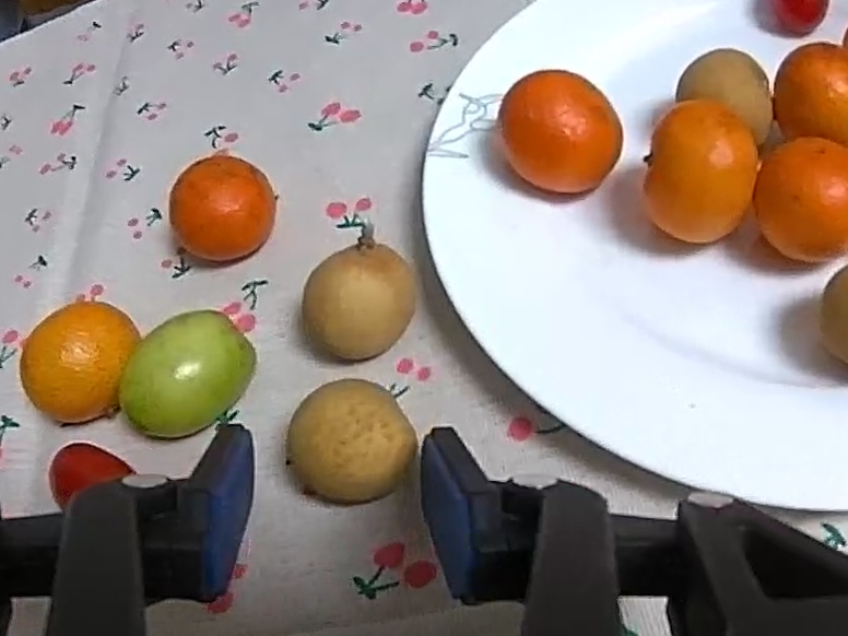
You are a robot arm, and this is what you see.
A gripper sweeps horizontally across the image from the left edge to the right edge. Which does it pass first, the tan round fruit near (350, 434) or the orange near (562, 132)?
the tan round fruit
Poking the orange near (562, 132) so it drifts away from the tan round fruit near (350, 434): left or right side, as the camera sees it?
left
